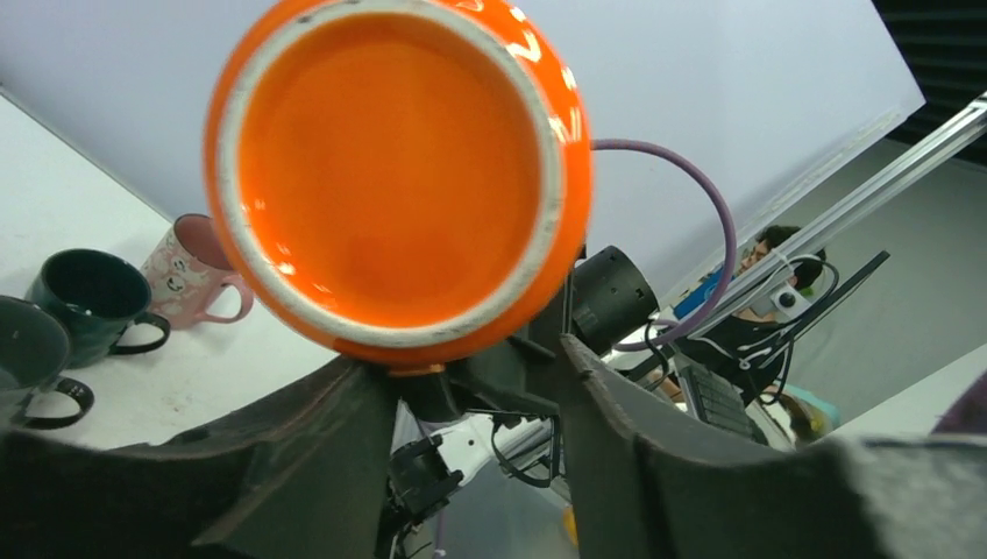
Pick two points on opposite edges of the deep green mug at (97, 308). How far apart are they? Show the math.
True size: about 12.2 cm
Opposite edges: (63, 251), (126, 355)
Apparent size = sqrt((126 - 63)^2 + (355 - 251)^2) = 122 px
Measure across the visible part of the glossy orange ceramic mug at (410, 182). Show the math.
True size: about 7.9 cm
Opposite edges: (206, 182), (590, 182)
Apparent size = 590 - 206 = 384 px
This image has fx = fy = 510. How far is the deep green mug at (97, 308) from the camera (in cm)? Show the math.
Depth = focal length * true size / apparent size = 510 * 12.2 / 122 = 51.0 cm
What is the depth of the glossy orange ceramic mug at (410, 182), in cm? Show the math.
Depth = focal length * true size / apparent size = 510 * 7.9 / 384 = 10.5 cm
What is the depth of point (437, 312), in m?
0.109
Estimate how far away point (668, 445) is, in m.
0.069
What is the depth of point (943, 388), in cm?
248.0
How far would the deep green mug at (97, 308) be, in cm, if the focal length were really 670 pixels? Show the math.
Depth = focal length * true size / apparent size = 670 * 12.2 / 122 = 67.0 cm
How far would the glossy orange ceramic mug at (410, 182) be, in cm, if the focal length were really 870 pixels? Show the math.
Depth = focal length * true size / apparent size = 870 * 7.9 / 384 = 17.9 cm
